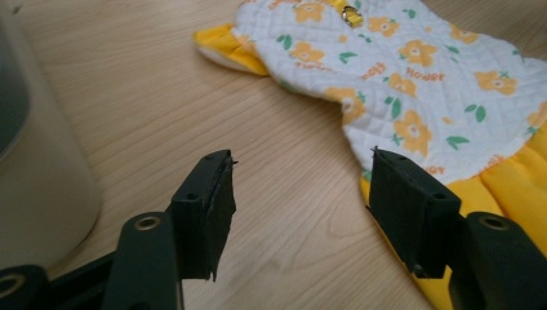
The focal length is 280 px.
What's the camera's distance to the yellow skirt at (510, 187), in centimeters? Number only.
16.6
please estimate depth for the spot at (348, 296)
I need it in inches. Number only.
5.4
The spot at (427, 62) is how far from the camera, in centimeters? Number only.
22.6
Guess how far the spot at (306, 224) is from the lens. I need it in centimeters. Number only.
15.7
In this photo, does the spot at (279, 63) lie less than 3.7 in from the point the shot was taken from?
nope
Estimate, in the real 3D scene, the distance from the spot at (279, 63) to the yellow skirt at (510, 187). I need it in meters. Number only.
0.166
